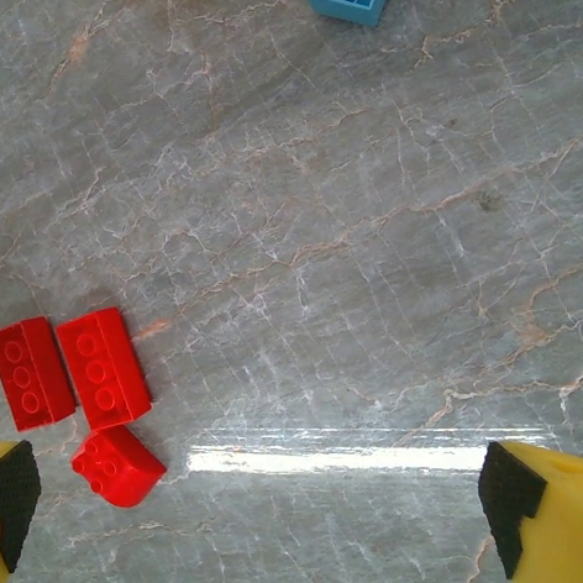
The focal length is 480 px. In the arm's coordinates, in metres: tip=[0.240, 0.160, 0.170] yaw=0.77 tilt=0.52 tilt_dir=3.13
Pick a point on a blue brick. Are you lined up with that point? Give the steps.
Blue brick: at (358, 14)
Spot straight below the gripper: (375, 325)
Offset right in the image ≈ -0.008 m
Offset up in the image ≈ 0.141 m
Image right, in the arm's axes = (cos(yaw), sin(yaw)) = (cos(0.77), sin(0.77)) = (0.718, 0.696)
Image up, in the arm's axes = (-sin(yaw), cos(yaw)) = (-0.696, 0.718)
Move = offset right · image right + offset up · image up = -0.008 · (0.718, 0.696) + 0.141 · (-0.696, 0.718) = (-0.104, 0.096) m
New position = tip + move = (0.240, 0.160) + (-0.104, 0.096) = (0.136, 0.256) m
Length of the move = √((-0.104)² + 0.096²) = 0.142 m
Lined up (within 0.02 m)? 0.142 ≥ 0.02, so no
